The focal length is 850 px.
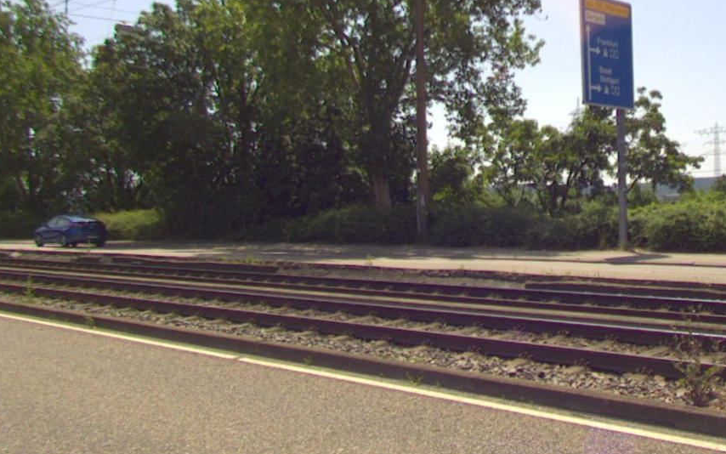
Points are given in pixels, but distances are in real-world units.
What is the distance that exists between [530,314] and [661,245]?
14896mm

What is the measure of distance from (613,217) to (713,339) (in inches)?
763

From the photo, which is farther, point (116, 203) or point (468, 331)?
point (116, 203)

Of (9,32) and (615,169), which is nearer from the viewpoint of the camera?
(615,169)

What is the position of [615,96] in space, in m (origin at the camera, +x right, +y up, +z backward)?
(7.99, 4.03, -25.96)

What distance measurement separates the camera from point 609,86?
1015 inches

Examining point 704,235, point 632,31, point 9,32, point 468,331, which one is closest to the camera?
point 468,331

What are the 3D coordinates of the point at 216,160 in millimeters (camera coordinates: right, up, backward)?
(-7149, 3270, -44072)

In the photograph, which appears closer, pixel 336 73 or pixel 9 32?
pixel 336 73

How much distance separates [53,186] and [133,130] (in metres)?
20.3

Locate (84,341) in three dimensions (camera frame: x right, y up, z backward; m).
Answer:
(-3.34, -1.35, -11.14)

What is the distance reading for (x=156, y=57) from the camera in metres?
41.6

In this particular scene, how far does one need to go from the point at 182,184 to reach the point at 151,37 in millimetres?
7521

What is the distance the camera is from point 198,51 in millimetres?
43174

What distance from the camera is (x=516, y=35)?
39.0 m

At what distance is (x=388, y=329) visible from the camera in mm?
11407

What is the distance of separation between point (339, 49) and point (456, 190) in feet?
26.5

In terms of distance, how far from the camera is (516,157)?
4532 centimetres

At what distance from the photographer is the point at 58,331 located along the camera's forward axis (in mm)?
12462

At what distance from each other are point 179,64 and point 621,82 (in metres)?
23.6

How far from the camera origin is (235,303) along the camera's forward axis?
14.8 meters

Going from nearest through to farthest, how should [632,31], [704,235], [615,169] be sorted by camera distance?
[704,235]
[632,31]
[615,169]

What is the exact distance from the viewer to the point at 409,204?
40.3 meters
